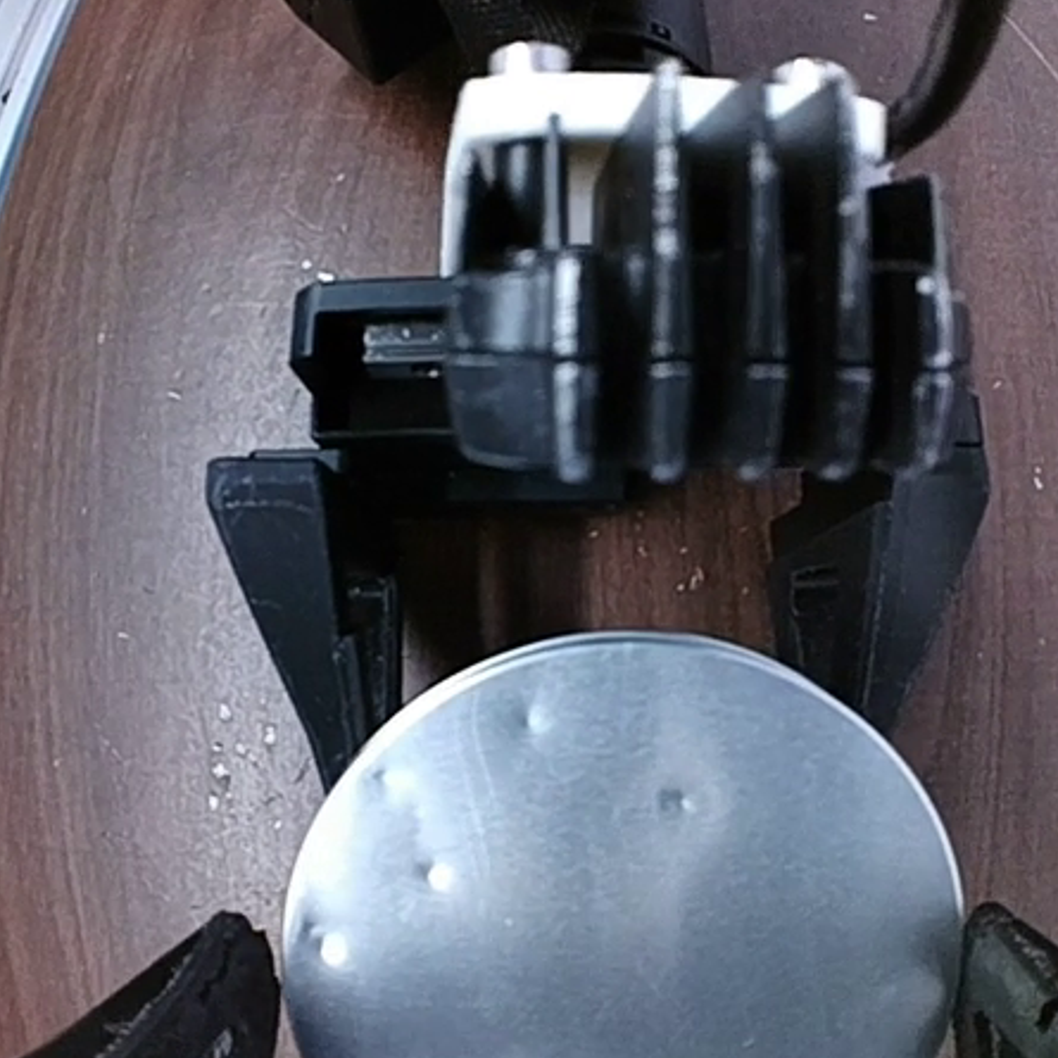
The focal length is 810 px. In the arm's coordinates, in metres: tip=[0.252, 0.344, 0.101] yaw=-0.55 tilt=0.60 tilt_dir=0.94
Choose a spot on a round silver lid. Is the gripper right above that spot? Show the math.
Round silver lid: at (624, 876)
Going straight down, the gripper lands at: (609, 968)
Offset right in the picture ≈ 0.001 m
Offset up in the picture ≈ 0.015 m
Picture right, in the arm's axes = (cos(yaw), sin(yaw)) = (cos(-0.55), sin(-0.55)) = (0.853, -0.523)
Picture up, in the arm's axes = (-sin(yaw), cos(yaw)) = (0.523, 0.853)
Move = offset right * picture right + offset up * picture up = 0.001 * (0.853, -0.523) + 0.015 * (0.523, 0.853) = (0.009, 0.012) m
New position = tip + move = (0.252, 0.344) + (0.009, 0.012) = (0.261, 0.356) m
Distance to move = sqrt(0.009^2 + 0.012^2) = 0.015 m
Lined up (within 0.02 m)? 0.015 < 0.02, so yes
